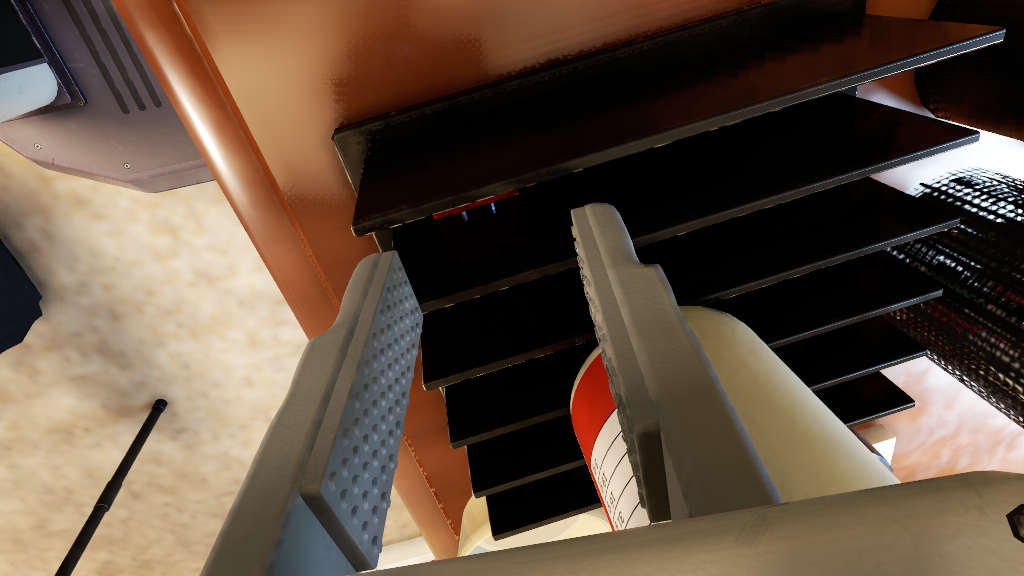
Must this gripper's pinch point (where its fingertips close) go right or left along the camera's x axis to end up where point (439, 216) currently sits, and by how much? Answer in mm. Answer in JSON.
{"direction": "left", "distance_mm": 21}

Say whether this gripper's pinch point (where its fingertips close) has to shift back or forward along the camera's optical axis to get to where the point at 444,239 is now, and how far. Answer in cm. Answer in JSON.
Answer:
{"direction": "forward", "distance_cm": 4.0}

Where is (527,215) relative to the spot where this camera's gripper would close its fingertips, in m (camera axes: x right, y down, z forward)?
(0.011, -0.014, 0.039)

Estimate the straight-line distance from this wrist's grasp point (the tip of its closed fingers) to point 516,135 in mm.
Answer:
43

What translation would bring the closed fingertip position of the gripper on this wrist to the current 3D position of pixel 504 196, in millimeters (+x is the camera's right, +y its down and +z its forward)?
(3, -21, 46)

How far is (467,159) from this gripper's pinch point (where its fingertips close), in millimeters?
32

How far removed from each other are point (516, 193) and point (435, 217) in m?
0.030

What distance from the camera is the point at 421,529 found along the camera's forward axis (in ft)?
1.062

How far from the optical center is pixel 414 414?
26.4cm

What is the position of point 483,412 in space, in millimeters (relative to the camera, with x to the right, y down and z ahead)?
(-10, 45, 193)

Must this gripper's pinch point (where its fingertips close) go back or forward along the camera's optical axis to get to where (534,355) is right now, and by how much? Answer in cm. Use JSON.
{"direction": "forward", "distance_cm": 2.5}

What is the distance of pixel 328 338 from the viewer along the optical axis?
0.342 ft

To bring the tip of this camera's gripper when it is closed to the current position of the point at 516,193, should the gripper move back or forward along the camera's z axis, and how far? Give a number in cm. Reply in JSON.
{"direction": "forward", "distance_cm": 4.6}

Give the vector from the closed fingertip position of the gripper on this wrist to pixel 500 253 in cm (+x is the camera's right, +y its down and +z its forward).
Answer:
(0.2, 0.1, 2.2)

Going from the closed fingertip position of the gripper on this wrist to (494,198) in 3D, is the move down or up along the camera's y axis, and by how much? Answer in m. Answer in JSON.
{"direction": "up", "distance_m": 0.021}

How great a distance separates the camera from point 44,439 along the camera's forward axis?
4.210 ft

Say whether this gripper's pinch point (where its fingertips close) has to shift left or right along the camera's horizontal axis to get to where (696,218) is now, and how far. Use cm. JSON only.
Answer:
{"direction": "right", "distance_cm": 6.0}

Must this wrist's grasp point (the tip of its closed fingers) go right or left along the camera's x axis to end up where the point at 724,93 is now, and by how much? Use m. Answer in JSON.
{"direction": "right", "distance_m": 0.066}
